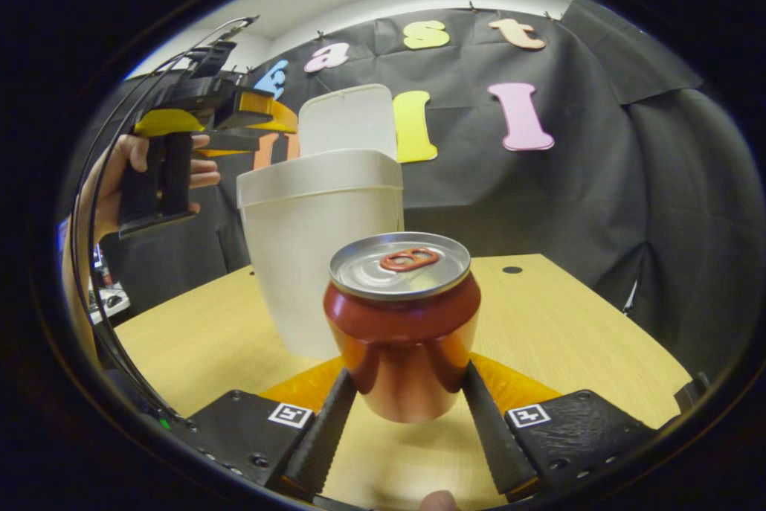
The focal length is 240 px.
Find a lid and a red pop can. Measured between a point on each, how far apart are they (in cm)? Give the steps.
Lid: at (398, 266), depth ≈ 8.8 cm
Red pop can: at (401, 296), depth ≈ 7.4 cm
Gap across the image ≈ 1.0 cm
Depth gap = 8.8 - 7.4 = 1.4 cm
Total distance = sqrt(gap across the image^2 + depth gap^2) = sqrt(1.0^2 + 1.4^2) = 1.7 cm
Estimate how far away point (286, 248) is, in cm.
24.7
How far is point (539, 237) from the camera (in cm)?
67.0
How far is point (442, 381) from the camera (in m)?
0.095
